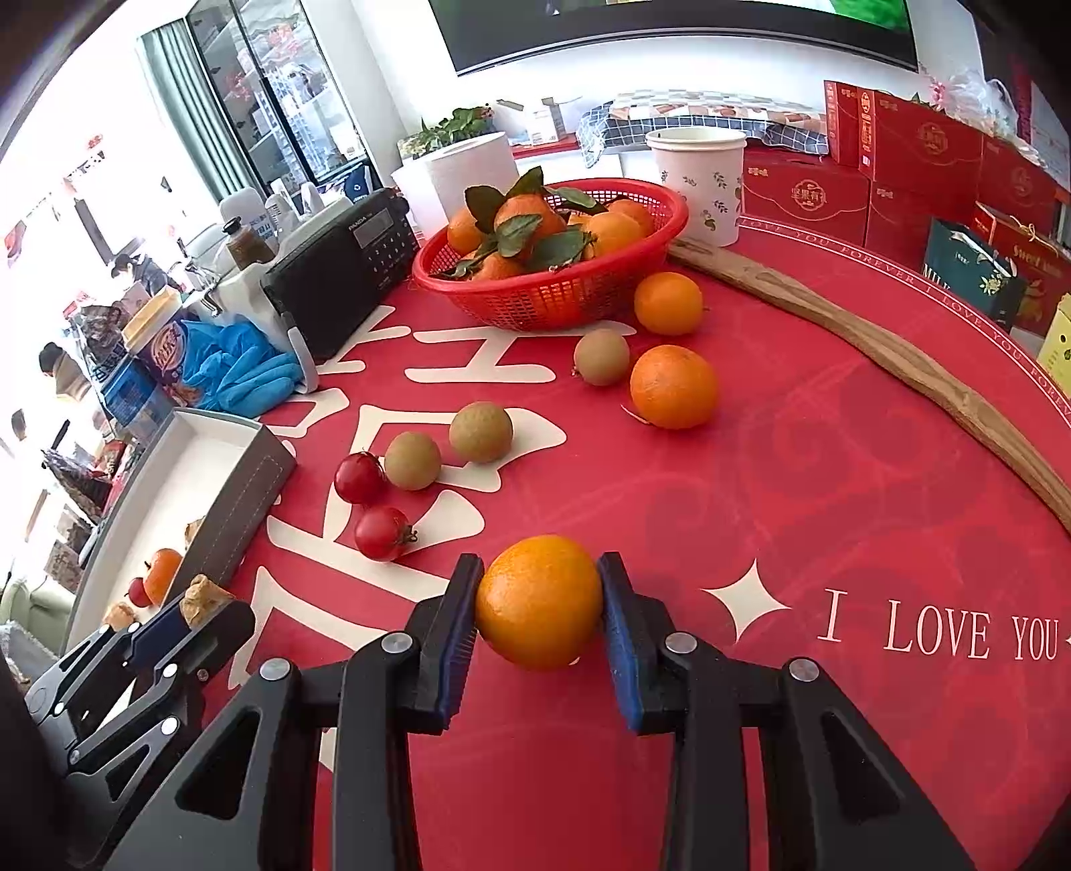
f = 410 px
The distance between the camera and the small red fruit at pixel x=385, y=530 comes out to 15.1 cm.
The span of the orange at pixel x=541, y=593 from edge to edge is 3.2 cm.
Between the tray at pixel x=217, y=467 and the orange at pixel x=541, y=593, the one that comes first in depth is the orange.
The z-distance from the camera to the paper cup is 20.0 cm.
